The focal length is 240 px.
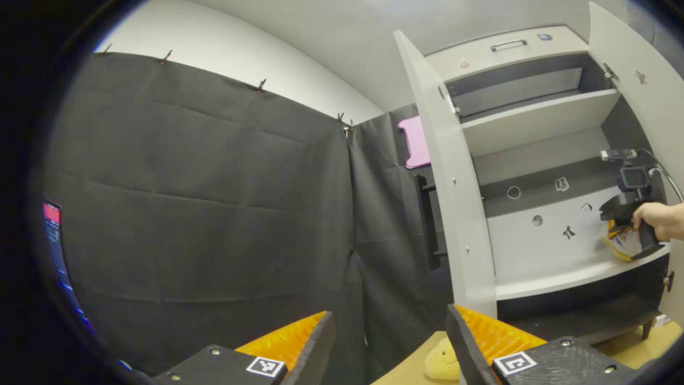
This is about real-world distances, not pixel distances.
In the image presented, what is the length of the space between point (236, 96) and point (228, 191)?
57.0cm

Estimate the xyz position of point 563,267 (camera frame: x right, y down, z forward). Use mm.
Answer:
(597, 245, 388)

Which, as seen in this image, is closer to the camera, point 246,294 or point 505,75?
point 505,75

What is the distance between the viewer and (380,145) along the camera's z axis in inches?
43.19

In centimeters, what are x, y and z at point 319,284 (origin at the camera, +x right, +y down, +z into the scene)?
(-12.1, 48.0, 100.1)

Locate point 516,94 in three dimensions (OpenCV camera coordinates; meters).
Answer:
(0.567, -0.391, 0.553)

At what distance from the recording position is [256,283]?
0.812 metres

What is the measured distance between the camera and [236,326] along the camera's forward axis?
666mm

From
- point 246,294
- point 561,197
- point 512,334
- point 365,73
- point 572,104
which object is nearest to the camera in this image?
point 512,334

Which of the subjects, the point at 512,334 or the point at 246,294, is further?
the point at 246,294

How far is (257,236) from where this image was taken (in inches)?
35.60

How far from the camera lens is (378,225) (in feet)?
3.414

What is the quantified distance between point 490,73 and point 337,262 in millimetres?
1063

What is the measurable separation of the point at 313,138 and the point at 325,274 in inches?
34.64

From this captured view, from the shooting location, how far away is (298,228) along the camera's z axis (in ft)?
3.471

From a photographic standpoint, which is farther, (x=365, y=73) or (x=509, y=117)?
(x=365, y=73)

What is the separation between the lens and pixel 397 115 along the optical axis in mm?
1086

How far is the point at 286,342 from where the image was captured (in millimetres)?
104

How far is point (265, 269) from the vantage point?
0.865 m

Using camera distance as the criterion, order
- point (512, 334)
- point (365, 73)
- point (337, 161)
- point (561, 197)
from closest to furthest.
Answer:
point (512, 334) < point (561, 197) < point (337, 161) < point (365, 73)

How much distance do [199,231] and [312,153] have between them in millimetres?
803

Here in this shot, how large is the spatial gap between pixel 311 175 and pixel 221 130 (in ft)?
1.812

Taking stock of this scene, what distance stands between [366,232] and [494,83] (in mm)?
895
